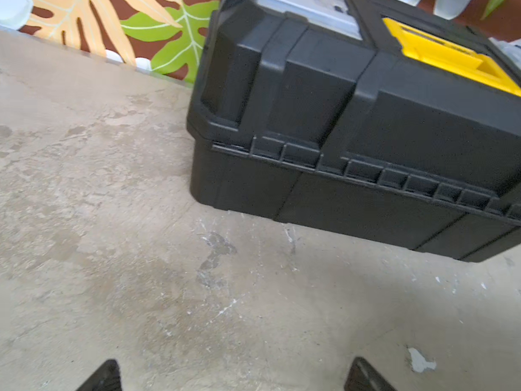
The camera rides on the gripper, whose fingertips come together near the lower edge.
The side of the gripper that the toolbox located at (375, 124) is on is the right.
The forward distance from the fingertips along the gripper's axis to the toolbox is 0.165 m.
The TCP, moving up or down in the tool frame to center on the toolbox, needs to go 0.045 m up.
